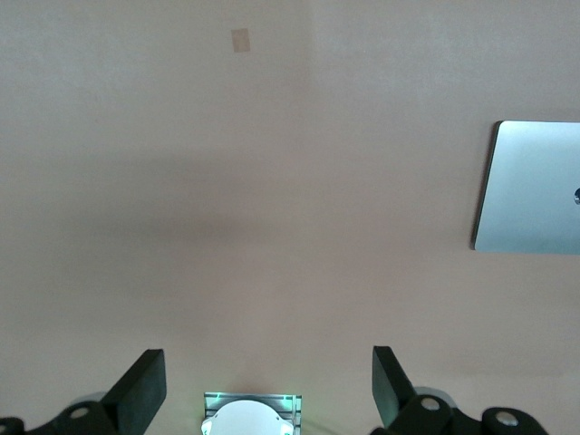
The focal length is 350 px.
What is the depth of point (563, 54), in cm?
48.9
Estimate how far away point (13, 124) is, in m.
0.537
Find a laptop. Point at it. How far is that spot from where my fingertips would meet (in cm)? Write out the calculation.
Where the fingertips would meet: pixel (270, 354), depth ≈ 16.4 cm
Laptop: pixel (530, 197), depth ≈ 55.0 cm
Forward = object depth − fingertip depth = 55.0 − 16.4 = 38.6 cm
Right of the fingertips ≈ 38.6 cm
Down from the fingertips ≈ -10.1 cm
Straight-line distance = √(forward² + right² + down²) = √(38.6² + 38.6² + (-10.1)²) = 55.5 cm
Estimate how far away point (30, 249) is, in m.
0.607
